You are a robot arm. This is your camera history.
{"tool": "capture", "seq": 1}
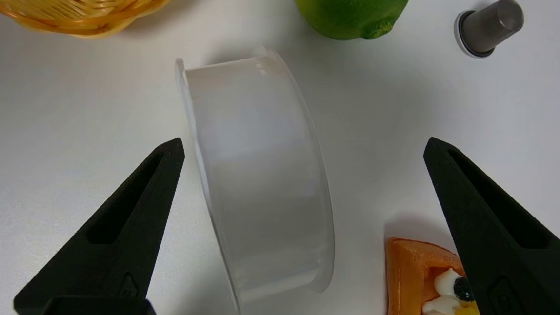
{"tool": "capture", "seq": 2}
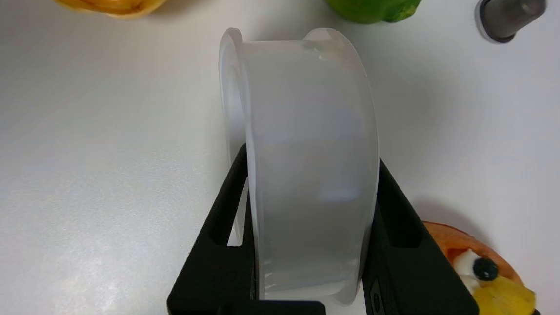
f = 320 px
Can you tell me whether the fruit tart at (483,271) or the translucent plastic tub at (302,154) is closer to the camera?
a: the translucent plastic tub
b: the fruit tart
a
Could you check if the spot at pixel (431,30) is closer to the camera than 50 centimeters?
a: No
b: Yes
b
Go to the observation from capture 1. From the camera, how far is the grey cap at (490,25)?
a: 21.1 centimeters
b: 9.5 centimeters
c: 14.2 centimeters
a
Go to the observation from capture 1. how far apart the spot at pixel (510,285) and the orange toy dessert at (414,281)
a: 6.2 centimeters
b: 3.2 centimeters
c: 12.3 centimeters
c
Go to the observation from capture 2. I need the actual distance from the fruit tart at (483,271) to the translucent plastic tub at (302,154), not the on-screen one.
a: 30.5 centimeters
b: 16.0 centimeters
b
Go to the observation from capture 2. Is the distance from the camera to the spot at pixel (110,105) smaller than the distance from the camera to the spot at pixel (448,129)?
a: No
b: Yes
b
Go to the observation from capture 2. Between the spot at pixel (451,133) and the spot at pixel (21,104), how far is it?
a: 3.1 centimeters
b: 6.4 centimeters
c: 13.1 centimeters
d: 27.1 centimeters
d
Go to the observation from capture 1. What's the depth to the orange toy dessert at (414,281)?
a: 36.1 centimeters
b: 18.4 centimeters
b
